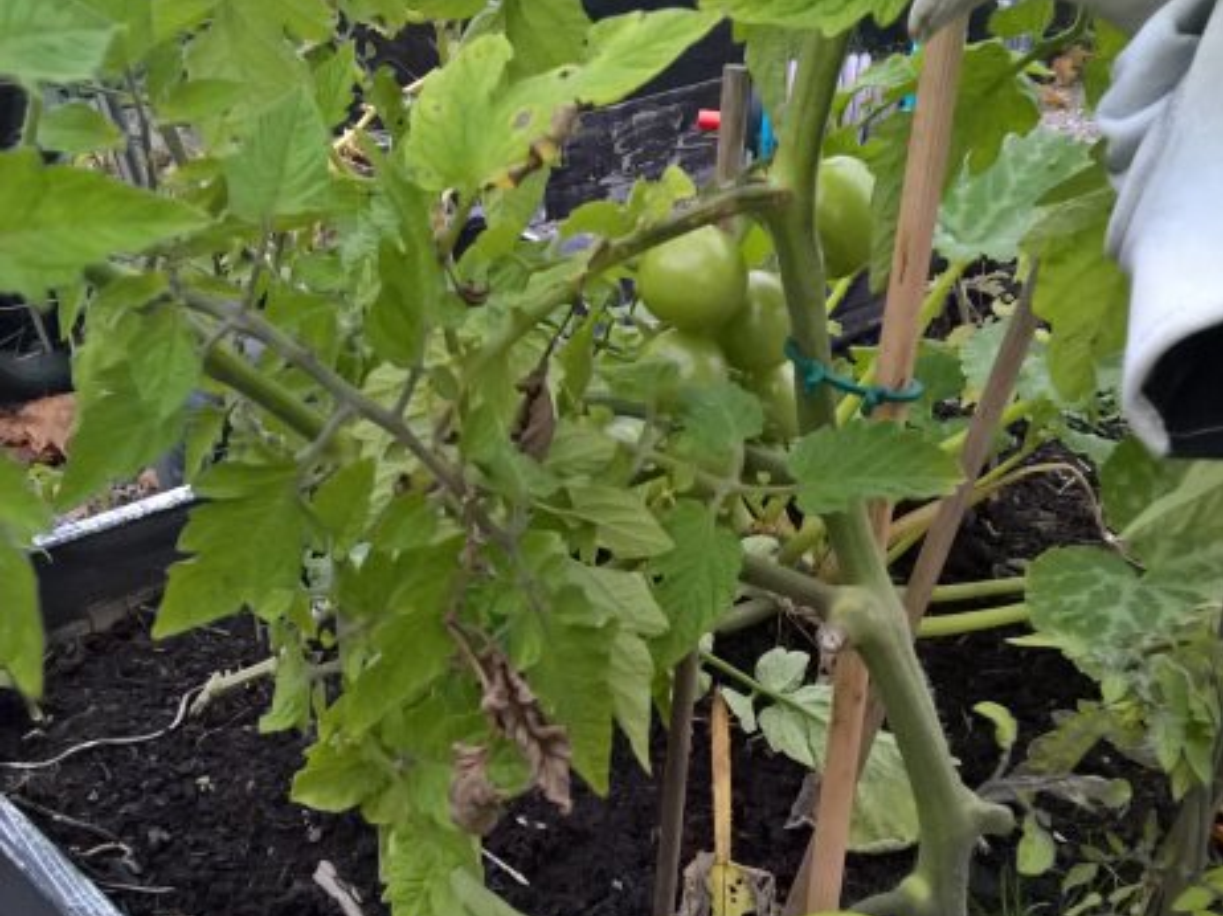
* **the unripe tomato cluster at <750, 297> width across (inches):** 3.6
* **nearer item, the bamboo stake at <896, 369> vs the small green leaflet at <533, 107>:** small green leaflet
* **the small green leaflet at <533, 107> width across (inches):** 1.8
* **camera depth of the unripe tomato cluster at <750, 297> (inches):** 37.8
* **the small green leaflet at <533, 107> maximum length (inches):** 4.2
